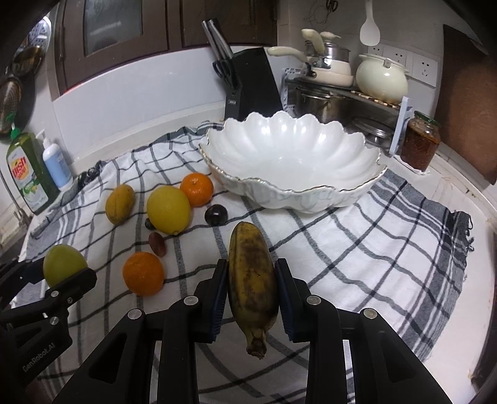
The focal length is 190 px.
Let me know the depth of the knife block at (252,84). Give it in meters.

0.419

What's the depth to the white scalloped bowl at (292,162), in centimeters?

33.3

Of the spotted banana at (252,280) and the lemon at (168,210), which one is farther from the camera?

lemon

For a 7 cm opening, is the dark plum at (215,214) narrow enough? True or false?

true

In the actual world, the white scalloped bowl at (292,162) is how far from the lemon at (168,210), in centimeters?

23.0

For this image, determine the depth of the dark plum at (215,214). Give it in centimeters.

22.7

